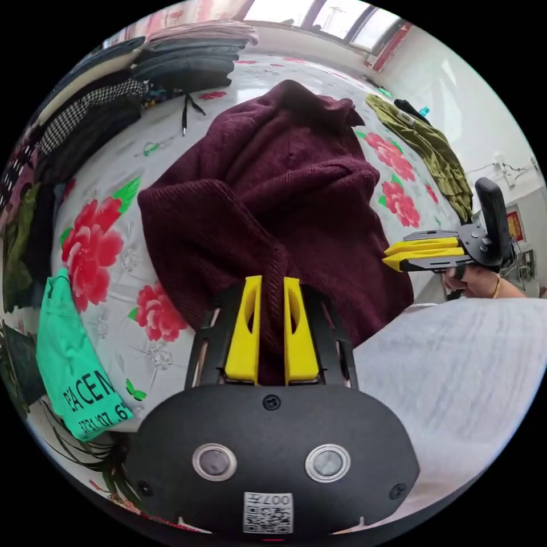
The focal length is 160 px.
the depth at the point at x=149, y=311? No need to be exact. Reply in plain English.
6 inches.
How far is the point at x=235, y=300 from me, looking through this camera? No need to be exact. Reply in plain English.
I'd say 4 inches.
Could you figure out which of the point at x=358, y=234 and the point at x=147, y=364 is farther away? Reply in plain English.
I'd go with the point at x=358, y=234.
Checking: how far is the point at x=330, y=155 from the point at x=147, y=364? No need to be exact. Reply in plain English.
Around 16 inches.
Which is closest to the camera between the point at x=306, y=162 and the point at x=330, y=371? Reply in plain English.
The point at x=330, y=371 is nearer.
